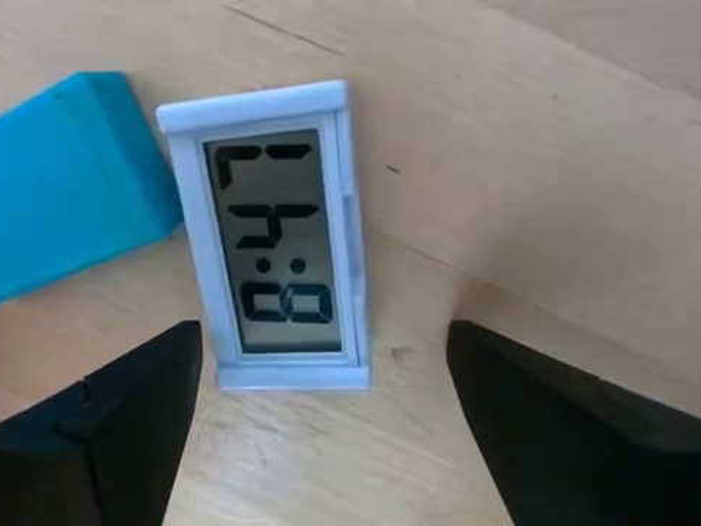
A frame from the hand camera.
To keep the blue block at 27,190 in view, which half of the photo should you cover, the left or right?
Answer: right
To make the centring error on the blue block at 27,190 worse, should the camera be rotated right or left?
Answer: right
